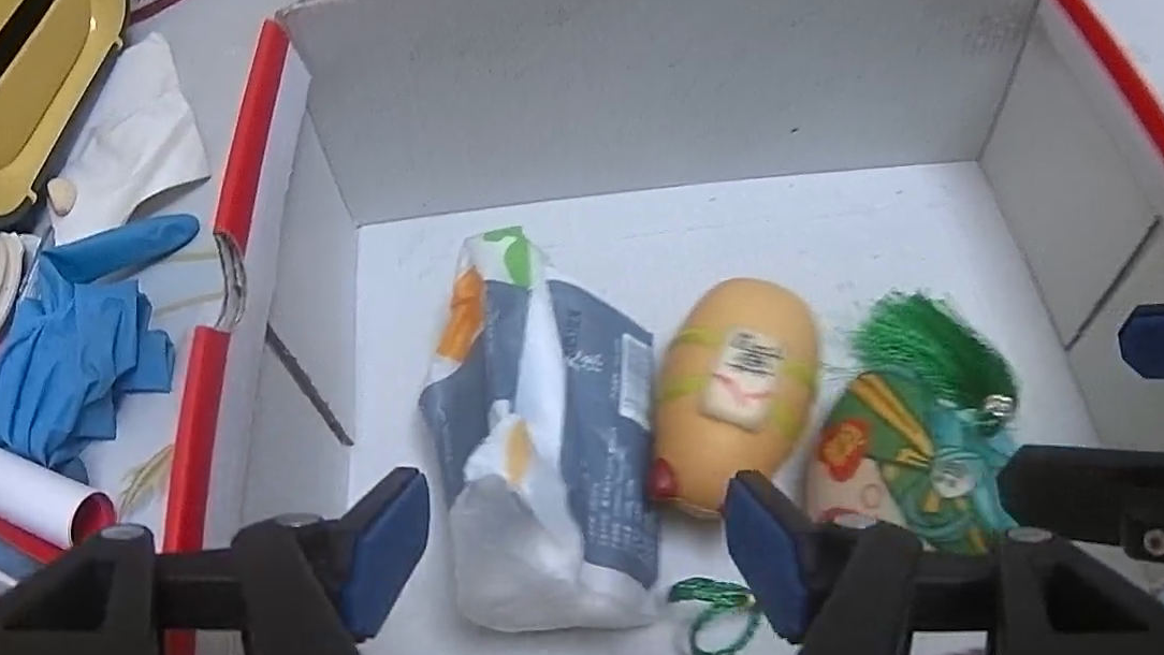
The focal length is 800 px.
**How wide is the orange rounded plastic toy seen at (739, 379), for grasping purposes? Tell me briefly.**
Maybe 4.4 cm.

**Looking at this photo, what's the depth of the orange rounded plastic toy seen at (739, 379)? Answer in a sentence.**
It's roughly 21.7 cm from the lens.

